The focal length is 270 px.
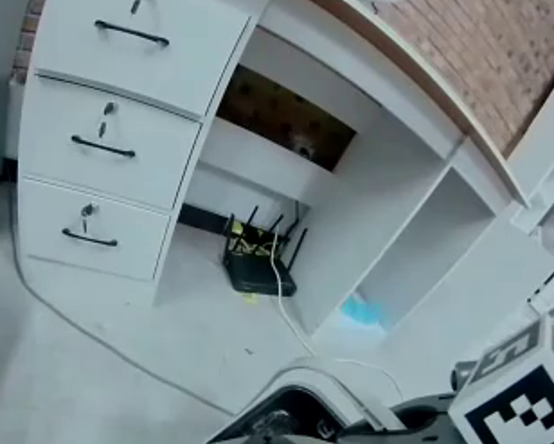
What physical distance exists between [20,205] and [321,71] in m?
0.868

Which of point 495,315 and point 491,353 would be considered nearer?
point 491,353

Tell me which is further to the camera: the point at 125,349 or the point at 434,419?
the point at 125,349

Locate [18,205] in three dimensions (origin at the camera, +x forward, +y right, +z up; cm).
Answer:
(42.3, -50.2, 6.8)

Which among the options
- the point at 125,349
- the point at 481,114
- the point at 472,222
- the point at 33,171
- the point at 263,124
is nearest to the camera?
the point at 33,171

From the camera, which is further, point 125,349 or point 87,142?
point 125,349

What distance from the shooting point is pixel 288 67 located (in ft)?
2.720

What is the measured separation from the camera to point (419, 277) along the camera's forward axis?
2.932 ft

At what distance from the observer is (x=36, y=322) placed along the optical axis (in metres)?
0.433

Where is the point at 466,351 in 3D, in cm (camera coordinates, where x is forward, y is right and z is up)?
(112.1, 99.3, -59.9)

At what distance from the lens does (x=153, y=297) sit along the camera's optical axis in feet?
2.011

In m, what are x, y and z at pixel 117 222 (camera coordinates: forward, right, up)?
(0.503, -0.316, 0.013)

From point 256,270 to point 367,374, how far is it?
1.793 feet

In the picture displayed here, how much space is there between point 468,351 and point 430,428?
138.9 centimetres

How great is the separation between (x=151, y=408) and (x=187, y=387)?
95 millimetres

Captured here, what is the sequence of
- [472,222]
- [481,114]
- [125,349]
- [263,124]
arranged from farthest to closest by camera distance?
[481,114], [263,124], [472,222], [125,349]

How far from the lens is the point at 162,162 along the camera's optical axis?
481 millimetres

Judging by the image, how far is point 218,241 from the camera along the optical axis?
3.598 ft

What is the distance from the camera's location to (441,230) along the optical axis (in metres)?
0.882

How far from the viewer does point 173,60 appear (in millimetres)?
401

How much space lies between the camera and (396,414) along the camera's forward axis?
0.192 metres

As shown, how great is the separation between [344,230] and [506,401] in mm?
788

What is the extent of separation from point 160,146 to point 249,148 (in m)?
0.484
